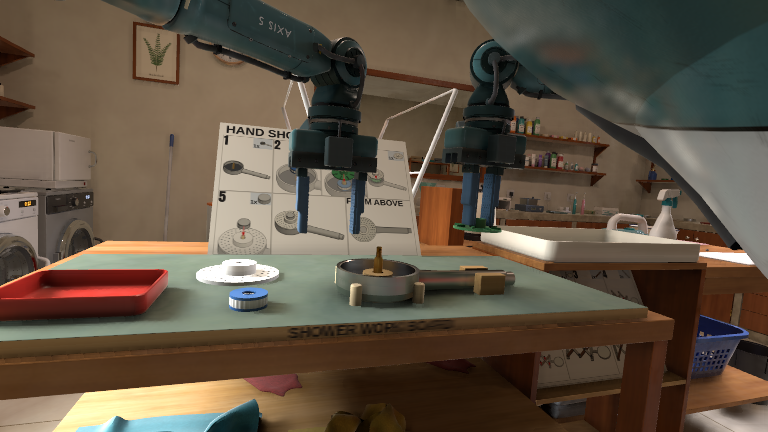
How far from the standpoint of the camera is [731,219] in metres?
0.076

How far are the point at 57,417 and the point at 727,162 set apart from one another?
7.063 ft

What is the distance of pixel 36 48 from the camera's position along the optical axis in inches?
100.76

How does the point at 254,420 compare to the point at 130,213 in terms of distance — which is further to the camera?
the point at 130,213

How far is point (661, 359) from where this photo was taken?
1.733 ft

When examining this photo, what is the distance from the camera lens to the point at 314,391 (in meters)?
0.750

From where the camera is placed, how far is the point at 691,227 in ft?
11.074

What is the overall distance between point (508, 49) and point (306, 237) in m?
0.677

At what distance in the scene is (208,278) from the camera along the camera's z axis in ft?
1.633

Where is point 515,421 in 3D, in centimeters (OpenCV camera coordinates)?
(24.2, 37.9, 69.6)

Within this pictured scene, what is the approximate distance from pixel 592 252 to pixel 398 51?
295.8cm

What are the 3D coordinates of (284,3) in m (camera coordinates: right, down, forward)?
(-0.791, -1.690, 3.003)

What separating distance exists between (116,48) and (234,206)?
9.198 feet

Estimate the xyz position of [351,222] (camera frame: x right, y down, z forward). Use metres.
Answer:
(-0.045, 0.009, 0.522)

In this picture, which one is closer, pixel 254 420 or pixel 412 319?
pixel 412 319

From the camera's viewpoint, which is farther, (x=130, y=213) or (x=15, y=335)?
(x=130, y=213)

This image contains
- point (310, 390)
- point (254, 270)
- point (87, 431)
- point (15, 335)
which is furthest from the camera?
point (310, 390)

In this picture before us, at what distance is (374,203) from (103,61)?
2.906 meters

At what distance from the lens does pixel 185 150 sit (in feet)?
9.501

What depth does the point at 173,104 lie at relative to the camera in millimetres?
2840

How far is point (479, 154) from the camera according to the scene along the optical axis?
0.503m

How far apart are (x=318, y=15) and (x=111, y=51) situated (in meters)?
1.534

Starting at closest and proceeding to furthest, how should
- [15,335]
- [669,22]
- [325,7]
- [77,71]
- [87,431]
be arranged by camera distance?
[669,22] < [15,335] < [87,431] < [77,71] < [325,7]
